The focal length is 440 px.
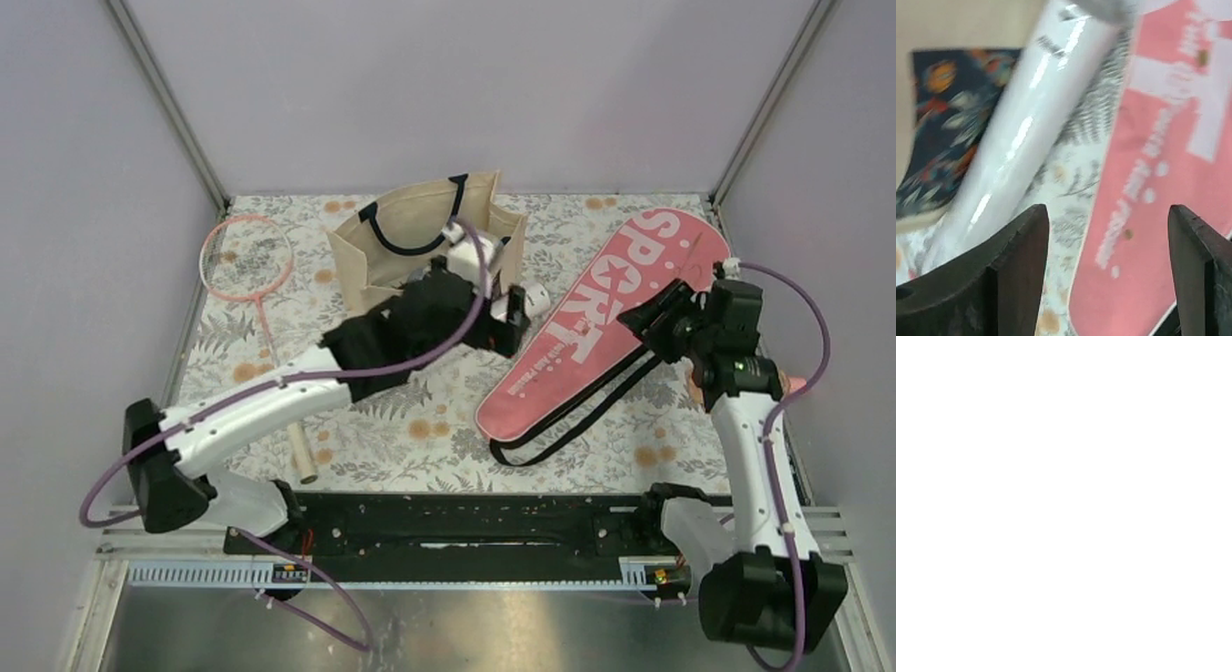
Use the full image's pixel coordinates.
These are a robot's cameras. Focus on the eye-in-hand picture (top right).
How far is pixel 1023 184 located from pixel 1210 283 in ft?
1.21

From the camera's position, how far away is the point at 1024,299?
113 mm

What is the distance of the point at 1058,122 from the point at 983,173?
0.315ft

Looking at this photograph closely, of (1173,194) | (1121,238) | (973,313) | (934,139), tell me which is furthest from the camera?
(934,139)

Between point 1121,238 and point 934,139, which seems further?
point 934,139

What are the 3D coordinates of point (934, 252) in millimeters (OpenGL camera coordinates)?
(-151, -98, -528)

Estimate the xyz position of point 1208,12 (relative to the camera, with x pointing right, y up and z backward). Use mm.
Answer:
(97, 105, -281)

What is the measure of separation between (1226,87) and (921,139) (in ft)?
0.80

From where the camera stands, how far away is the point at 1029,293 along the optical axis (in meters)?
0.12

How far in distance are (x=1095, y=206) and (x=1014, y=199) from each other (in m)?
0.11

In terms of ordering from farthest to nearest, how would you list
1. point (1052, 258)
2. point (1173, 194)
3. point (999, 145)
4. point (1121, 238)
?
point (1052, 258) > point (999, 145) > point (1121, 238) > point (1173, 194)

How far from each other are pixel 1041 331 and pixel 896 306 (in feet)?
1.52

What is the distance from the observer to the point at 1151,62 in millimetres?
327

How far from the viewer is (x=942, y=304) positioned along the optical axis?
0.07 m

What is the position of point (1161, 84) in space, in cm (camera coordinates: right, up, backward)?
(7.4, 6.3, -32.3)

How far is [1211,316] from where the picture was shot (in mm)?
85

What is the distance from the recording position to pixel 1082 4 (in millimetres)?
335

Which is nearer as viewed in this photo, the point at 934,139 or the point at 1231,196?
the point at 1231,196

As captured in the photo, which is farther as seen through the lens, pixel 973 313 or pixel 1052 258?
pixel 1052 258

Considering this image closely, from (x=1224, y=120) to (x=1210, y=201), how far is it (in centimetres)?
5.7

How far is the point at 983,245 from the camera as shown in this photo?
0.11 m

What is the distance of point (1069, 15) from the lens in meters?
0.33

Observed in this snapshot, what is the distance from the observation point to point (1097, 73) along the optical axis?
396 millimetres
